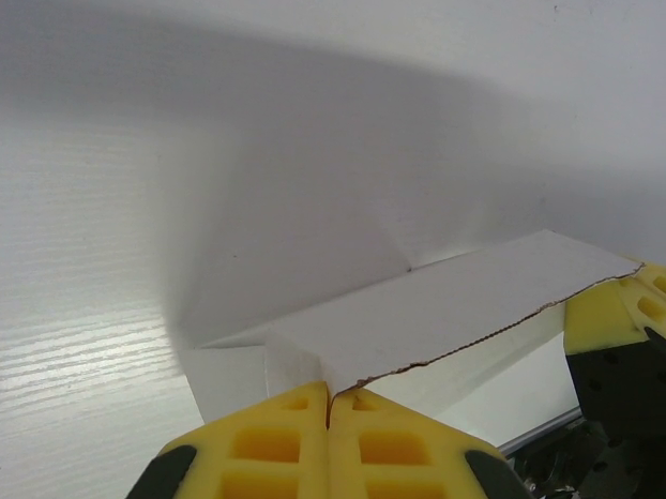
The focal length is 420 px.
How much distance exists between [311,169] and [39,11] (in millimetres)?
124

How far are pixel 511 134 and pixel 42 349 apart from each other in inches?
11.80

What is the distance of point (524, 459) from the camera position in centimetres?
39.9

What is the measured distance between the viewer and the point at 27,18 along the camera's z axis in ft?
0.47

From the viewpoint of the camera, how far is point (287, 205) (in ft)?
0.70

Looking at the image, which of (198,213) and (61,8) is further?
(198,213)

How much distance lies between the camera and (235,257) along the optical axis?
205 mm

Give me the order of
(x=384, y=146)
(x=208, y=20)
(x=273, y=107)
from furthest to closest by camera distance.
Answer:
(x=384, y=146) > (x=273, y=107) > (x=208, y=20)

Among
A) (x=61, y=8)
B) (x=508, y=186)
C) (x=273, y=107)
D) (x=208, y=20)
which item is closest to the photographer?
(x=61, y=8)

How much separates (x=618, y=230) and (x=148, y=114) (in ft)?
1.40

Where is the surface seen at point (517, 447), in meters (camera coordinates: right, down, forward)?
(0.173, 0.184, 0.392)

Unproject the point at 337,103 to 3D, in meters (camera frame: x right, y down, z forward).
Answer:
(0.002, -0.075, 0.215)

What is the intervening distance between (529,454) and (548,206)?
0.784ft

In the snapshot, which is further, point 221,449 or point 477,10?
point 477,10

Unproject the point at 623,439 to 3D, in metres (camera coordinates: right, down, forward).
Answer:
(0.105, 0.068, 0.151)

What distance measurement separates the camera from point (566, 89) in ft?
1.03

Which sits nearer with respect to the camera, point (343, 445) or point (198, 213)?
point (343, 445)

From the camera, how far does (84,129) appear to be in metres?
0.16

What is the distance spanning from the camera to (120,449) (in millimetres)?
197

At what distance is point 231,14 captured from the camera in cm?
17.8

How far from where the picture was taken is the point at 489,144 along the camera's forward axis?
28.4 cm

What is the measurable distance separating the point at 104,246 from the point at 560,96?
1.052 feet
